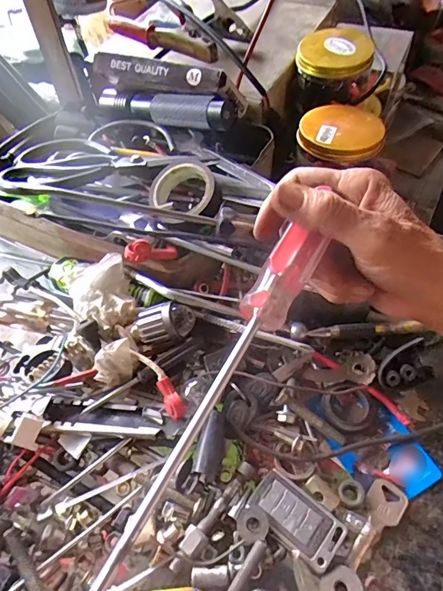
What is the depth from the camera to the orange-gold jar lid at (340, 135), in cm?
41.7
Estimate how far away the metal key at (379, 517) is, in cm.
26.3
